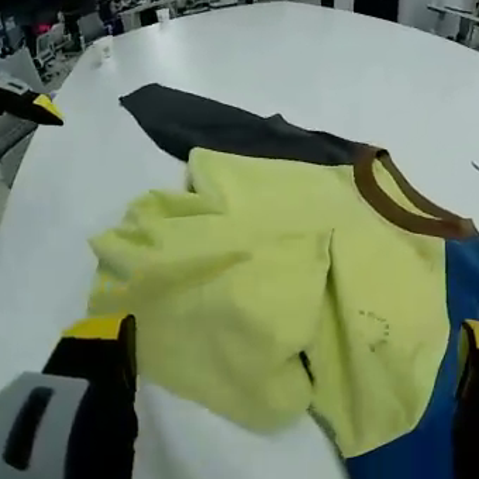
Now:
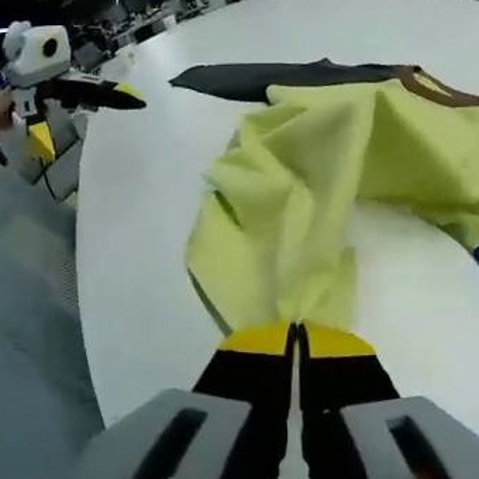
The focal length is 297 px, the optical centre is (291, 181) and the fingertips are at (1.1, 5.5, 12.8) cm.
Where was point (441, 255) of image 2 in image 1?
[299, 458]
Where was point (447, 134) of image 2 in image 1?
[381, 277]
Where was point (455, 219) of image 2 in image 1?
[340, 411]
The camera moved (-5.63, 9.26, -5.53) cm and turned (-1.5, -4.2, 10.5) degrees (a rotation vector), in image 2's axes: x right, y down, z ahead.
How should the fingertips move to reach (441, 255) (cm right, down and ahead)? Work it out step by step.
Match in image 1: (299, 458)
Lens distortion: too large to triangulate
Depth by eye ~ 17.0 cm
Right of the camera ~ 9.7 cm
Down from the camera ~ 4.8 cm
From the fingertips = (right, down, depth) - fingertips = (9.7, 4.8, 17.0) - (1.1, 5.5, 12.8) = (8.6, -0.7, 4.2) cm
Between the fingers? no
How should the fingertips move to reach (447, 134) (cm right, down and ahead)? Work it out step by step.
Match in image 1: (381, 277)
Lens distortion: too large to triangulate
Depth by eye ~ 24.0 cm
Right of the camera ~ 14.1 cm
Down from the camera ~ -4.3 cm
From the fingertips = (right, down, depth) - fingertips = (14.1, -4.3, 24.0) - (1.1, 5.5, 12.8) = (13.0, -9.8, 11.2) cm
Between the fingers? no
